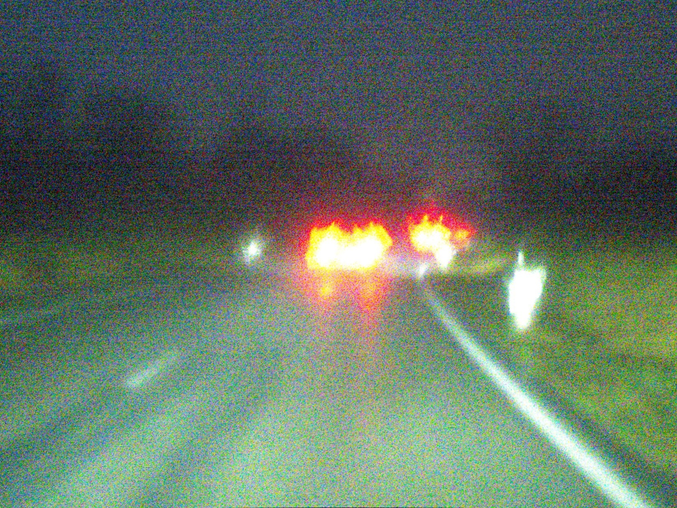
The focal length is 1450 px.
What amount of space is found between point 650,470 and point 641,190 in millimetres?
21702

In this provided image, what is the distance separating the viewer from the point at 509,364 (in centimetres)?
1723

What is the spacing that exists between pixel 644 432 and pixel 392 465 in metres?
2.58

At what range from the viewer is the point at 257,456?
9.72 m

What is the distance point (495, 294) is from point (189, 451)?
40.2 ft

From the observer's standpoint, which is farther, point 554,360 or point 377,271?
point 377,271

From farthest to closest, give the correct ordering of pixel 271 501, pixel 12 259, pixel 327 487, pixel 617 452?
pixel 12 259 → pixel 617 452 → pixel 327 487 → pixel 271 501

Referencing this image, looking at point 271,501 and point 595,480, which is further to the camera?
point 595,480

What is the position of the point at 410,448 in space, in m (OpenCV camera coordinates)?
(0.50, 1.35, 10.14)

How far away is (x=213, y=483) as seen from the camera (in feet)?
28.5

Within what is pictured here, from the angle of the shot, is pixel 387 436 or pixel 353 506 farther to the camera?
pixel 387 436

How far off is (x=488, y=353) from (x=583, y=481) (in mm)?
9341

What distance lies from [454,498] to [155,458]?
2353 millimetres

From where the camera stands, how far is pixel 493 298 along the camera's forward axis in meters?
21.8

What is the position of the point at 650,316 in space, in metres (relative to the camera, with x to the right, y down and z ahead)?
(5.39, 1.06, 25.08)

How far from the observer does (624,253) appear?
110 feet

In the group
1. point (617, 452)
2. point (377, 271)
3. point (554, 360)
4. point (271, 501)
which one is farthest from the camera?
point (377, 271)

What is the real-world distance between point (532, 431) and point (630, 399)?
2287 mm

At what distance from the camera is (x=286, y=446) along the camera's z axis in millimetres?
10199

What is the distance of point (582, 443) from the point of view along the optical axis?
35.6 ft

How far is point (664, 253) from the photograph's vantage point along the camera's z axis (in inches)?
1234

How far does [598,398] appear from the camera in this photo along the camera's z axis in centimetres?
1356

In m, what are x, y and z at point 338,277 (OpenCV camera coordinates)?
(0.01, 0.73, 44.68)
